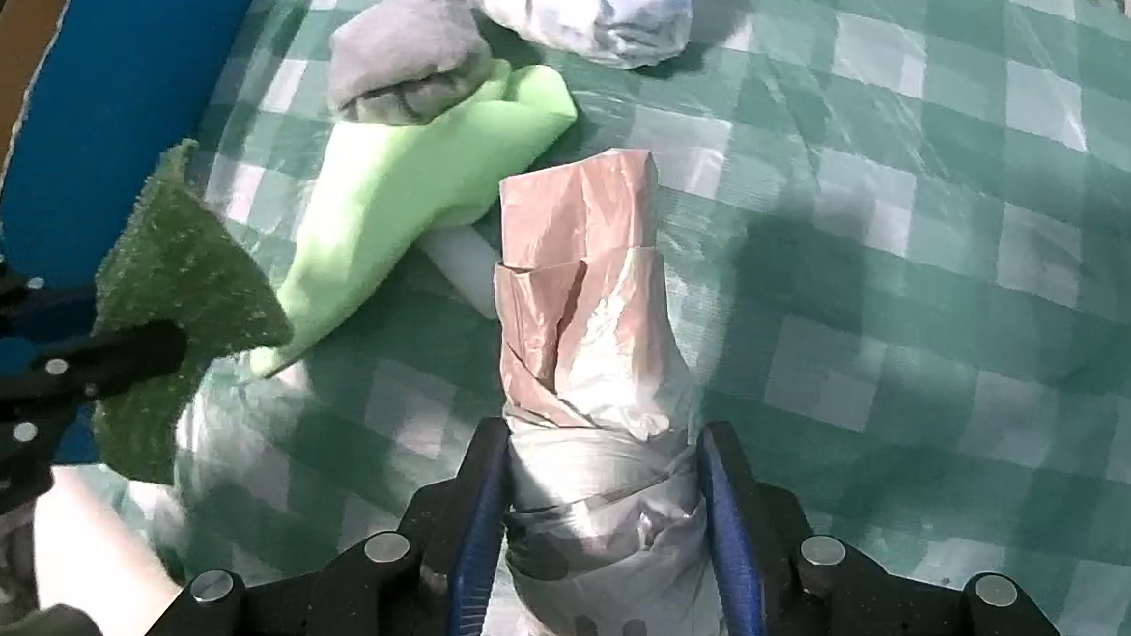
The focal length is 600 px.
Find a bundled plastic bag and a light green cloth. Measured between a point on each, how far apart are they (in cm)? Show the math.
Bundled plastic bag: at (605, 528), depth ≈ 9.1 cm
Light green cloth: at (389, 183), depth ≈ 22.4 cm
Difference across the image ≈ 11.8 cm
Depth difference = 22.4 − 9.1 = 13.3 cm
Distance = √(difference across the image² + depth difference²) = √(11.8² + 13.3²) = 17.8 cm
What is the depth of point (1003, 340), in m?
0.168
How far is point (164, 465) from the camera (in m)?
0.173
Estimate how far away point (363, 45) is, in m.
0.203
